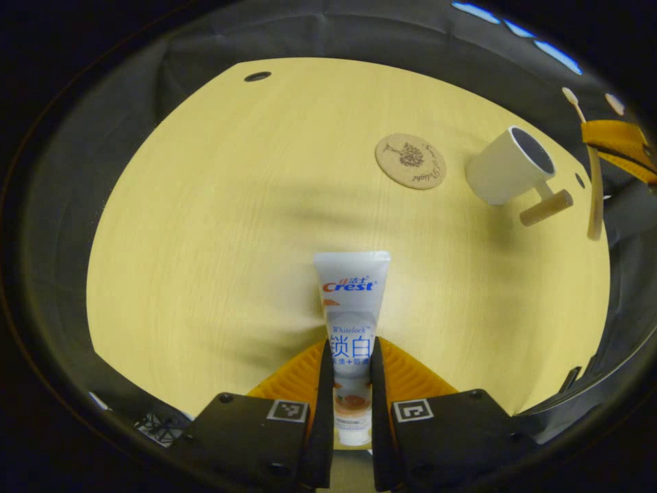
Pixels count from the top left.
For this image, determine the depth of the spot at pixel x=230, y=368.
179 mm
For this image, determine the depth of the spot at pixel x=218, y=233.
215 mm
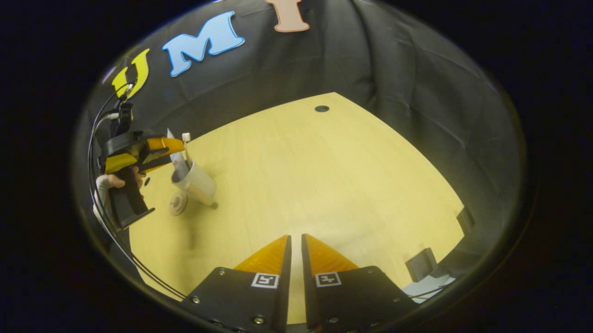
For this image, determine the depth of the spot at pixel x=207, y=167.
413 mm
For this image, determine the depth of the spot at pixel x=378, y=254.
181 mm
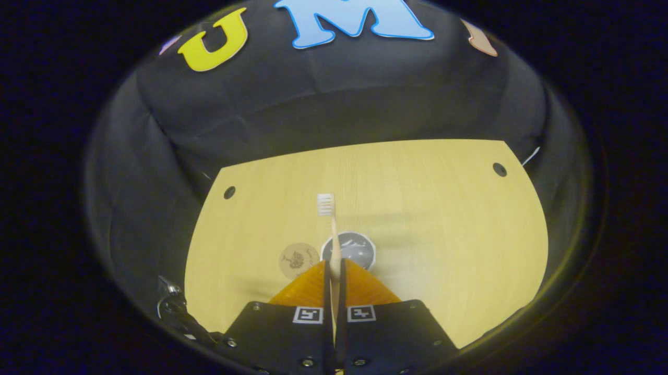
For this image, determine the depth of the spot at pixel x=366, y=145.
494 mm
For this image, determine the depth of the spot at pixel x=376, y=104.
393 mm
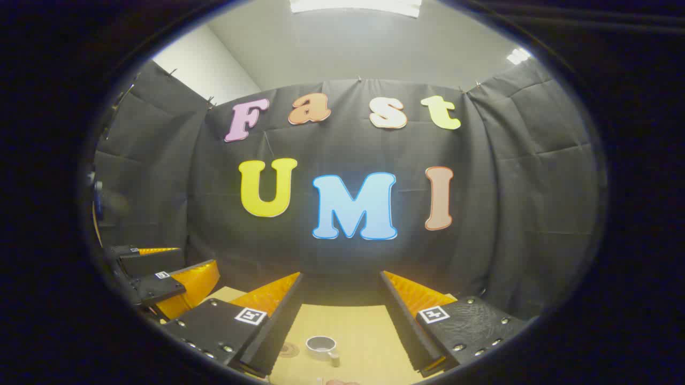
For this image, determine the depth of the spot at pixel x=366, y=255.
556 mm
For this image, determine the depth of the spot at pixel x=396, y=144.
570 mm
